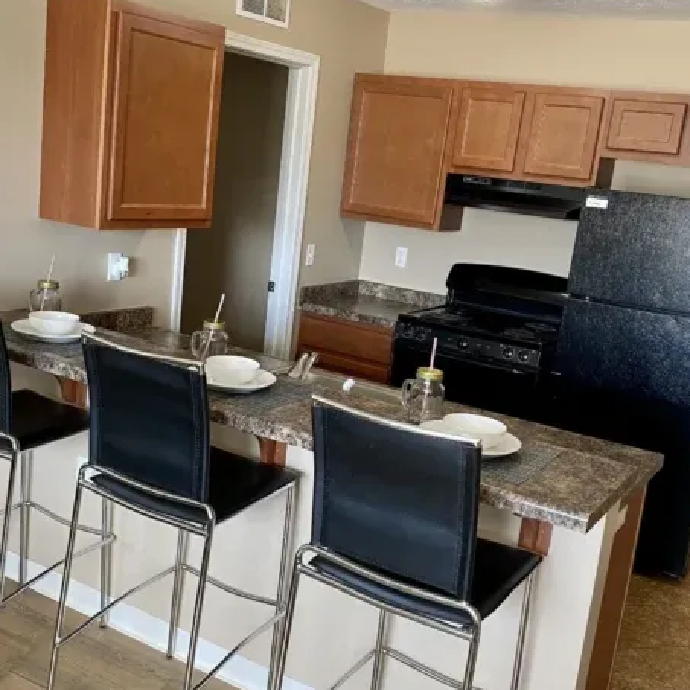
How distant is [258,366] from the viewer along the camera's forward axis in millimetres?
2603

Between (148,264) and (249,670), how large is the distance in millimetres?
1668

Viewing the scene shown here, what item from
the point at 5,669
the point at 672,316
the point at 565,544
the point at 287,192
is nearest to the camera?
the point at 565,544

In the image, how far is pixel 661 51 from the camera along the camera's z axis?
408 centimetres

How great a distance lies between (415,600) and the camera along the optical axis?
1.88 metres

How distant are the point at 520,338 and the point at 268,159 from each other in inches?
69.3

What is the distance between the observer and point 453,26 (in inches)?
179

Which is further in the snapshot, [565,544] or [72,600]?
[72,600]

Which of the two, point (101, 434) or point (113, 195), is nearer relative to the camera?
point (101, 434)

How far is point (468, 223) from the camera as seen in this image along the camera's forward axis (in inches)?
185

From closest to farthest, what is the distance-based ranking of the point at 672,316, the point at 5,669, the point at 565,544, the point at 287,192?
the point at 565,544 → the point at 5,669 → the point at 672,316 → the point at 287,192

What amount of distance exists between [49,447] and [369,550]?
4.77ft

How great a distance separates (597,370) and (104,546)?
214cm

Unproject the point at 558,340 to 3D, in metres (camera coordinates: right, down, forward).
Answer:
(0.93, -0.02, 3.92)

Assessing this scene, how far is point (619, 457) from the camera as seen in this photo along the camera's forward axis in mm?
2391

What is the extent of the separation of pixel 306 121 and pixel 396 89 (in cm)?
51

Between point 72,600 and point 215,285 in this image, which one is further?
point 215,285

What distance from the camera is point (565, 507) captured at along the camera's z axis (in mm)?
1886

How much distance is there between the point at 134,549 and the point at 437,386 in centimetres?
116

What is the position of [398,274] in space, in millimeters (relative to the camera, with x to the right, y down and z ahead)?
(290, -382, 4905)

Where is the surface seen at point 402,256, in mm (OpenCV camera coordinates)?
(313, -478, 4872)

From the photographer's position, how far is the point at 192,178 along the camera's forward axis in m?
3.26

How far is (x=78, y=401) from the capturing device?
2933 mm
